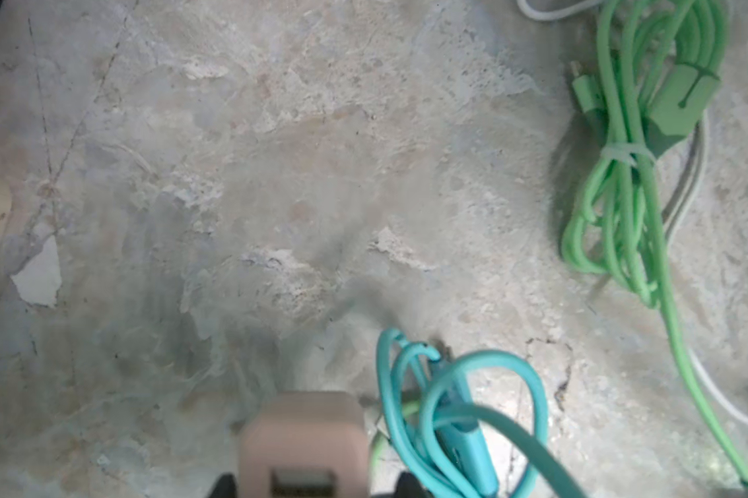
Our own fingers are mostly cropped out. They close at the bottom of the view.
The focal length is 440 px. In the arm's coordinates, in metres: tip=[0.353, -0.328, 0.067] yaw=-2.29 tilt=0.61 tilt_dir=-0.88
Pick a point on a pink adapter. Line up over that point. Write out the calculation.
Pink adapter: pixel (300, 442)
Where the gripper would land: (316, 487)
Error right in the image ≈ -0.005 m
Error up in the image ≈ 0.014 m
Image right, in the arm's axes = (cos(yaw), sin(yaw)) = (cos(-2.29), sin(-2.29)) = (-0.659, -0.752)
Image up, in the arm's axes = (-sin(yaw), cos(yaw)) = (0.752, -0.659)
Move = error right × image right + error up × image up = -0.005 × (-0.659, -0.752) + 0.014 × (0.752, -0.659) = (0.014, -0.005) m
Goal = tip + move = (0.353, -0.328) + (0.014, -0.005) = (0.367, -0.333) m
Length of the move = √(0.014² + (-0.005)²) = 0.015 m
Already lined up (within 0.02 m)? 0.015 < 0.02, so yes
